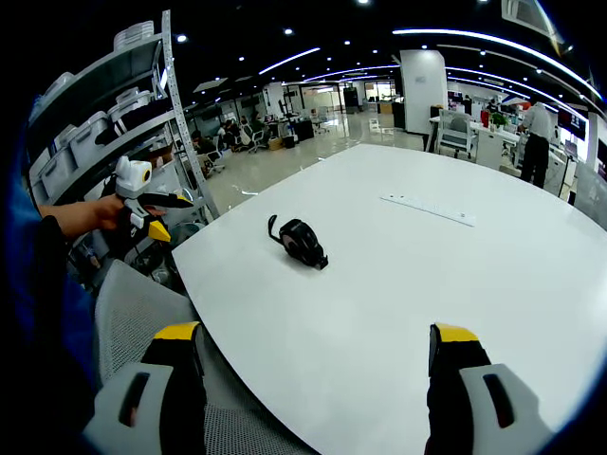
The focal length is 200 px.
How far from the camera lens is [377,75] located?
15.422ft

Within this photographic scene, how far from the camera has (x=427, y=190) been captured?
0.59 meters

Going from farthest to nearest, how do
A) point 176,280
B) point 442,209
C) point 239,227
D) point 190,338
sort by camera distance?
point 176,280 → point 239,227 → point 442,209 → point 190,338

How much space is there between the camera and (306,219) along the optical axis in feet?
1.85

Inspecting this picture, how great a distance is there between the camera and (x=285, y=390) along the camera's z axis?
0.730 ft

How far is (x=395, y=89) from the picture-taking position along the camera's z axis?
4.42 m

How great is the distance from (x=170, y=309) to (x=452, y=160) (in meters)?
1.21

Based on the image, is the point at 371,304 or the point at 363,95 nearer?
the point at 371,304

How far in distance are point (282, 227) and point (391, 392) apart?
1.174ft

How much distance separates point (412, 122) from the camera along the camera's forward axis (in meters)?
4.21

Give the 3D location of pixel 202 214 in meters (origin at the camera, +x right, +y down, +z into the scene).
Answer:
(-0.906, -0.149, 1.495)

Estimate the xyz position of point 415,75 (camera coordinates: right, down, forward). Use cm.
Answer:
(259.8, -393.0, 336.2)

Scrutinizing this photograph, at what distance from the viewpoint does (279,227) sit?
21.90 inches

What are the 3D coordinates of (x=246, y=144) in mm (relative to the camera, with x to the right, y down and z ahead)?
(-1842, -2476, 5070)

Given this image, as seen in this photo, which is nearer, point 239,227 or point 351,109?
point 239,227

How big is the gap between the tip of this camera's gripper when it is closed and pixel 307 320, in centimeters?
20.9

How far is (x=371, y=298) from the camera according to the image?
0.33m

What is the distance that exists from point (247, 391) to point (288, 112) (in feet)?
21.37

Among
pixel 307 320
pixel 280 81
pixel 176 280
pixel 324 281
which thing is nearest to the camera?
pixel 307 320

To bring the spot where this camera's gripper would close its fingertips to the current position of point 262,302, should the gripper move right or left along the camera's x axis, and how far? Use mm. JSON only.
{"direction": "left", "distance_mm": 98}

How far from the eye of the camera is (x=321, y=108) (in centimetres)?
535.9

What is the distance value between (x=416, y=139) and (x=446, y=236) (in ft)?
15.40

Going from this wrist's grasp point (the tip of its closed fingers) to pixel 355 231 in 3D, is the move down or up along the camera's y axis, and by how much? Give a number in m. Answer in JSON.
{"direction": "up", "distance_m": 0.064}

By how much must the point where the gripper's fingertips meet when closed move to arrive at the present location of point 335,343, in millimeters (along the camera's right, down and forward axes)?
(32, 108, 149)

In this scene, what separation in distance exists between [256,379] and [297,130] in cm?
546.9

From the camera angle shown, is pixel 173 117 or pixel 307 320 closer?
pixel 307 320

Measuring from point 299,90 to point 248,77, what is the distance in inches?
68.73
